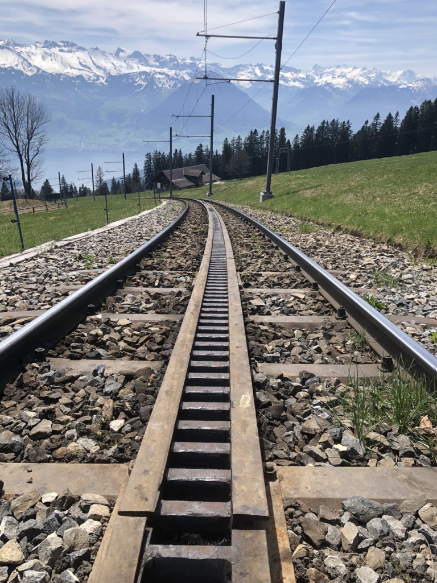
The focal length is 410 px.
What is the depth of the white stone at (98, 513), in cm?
163.1
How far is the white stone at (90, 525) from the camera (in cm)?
156.1
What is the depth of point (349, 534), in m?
1.548
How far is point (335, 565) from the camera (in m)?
1.441
